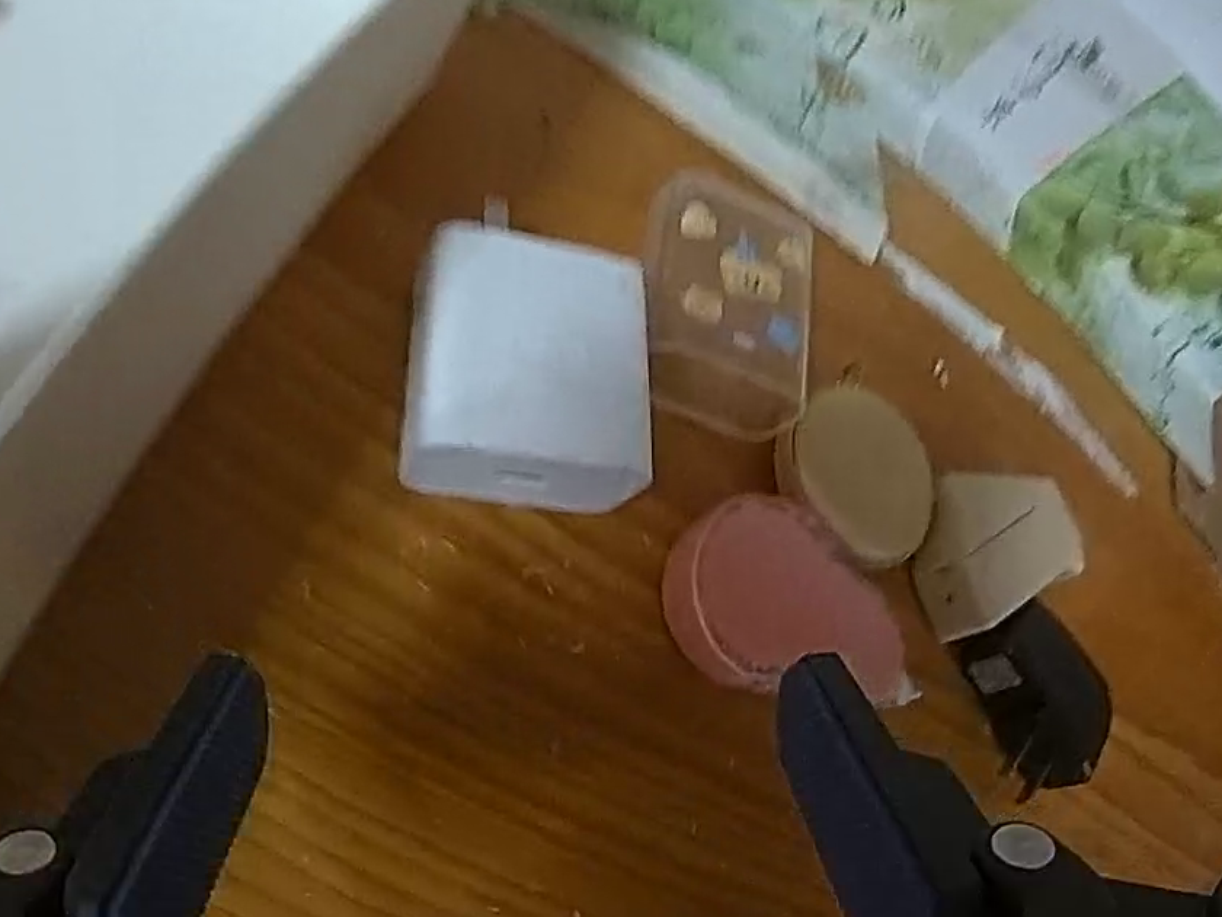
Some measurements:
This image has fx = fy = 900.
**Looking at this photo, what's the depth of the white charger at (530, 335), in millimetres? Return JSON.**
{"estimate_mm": 197}

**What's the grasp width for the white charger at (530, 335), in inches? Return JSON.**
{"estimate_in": 2.1}

